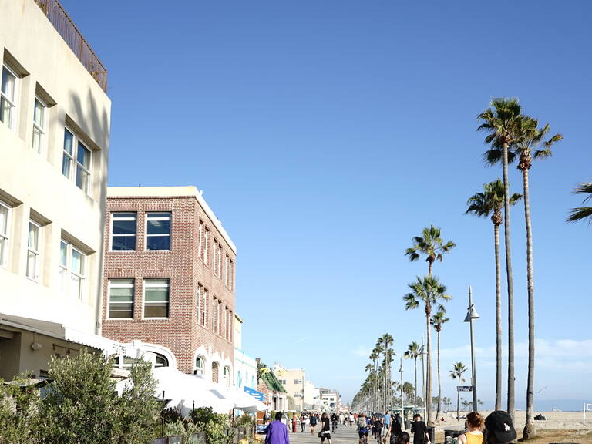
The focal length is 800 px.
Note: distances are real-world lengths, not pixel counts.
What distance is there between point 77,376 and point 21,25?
850 centimetres

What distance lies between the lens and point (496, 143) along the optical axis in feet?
127

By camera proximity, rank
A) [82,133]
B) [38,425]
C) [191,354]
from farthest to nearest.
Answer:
1. [191,354]
2. [82,133]
3. [38,425]

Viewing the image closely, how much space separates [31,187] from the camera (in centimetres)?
1794

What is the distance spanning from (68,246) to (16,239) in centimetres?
399

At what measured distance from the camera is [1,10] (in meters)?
16.2

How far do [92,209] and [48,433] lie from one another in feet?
36.7

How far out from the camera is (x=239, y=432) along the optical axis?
26343mm

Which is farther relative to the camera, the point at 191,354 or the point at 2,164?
the point at 191,354

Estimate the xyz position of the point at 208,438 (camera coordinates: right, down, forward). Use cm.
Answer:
(-227, 564, 2109)

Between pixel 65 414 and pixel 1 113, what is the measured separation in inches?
290

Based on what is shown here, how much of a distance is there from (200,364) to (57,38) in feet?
64.5

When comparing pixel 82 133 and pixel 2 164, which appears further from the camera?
pixel 82 133

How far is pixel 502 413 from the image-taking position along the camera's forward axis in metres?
6.15

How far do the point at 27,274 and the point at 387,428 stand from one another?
32374mm

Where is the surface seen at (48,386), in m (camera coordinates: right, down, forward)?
(-3.87, 2.59, 12.90)

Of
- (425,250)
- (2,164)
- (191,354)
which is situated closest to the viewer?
(2,164)

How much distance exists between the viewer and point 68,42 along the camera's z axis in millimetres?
21230

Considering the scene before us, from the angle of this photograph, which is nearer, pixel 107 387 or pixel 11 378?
pixel 107 387

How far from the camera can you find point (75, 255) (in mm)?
21992

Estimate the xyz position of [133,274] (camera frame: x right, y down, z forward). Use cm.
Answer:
(-696, 228, 3514)

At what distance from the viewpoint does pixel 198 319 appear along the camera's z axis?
35465mm

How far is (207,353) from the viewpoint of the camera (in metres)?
37.1
